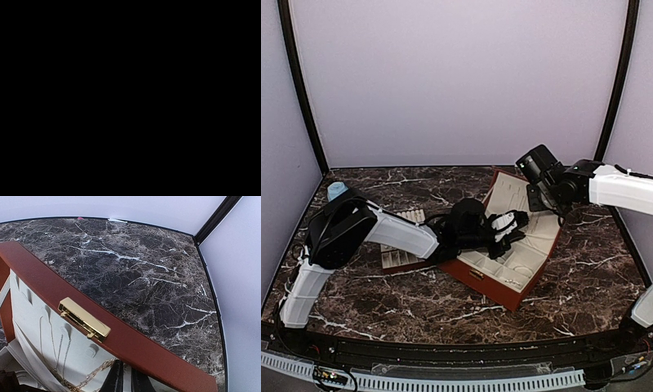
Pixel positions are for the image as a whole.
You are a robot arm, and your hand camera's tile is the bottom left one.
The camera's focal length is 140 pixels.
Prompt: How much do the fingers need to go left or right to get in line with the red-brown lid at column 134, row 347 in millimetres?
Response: Right 5 millimeters

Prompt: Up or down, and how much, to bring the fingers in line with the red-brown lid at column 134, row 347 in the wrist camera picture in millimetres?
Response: Up 23 millimeters

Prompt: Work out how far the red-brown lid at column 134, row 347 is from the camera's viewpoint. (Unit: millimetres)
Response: 81 millimeters

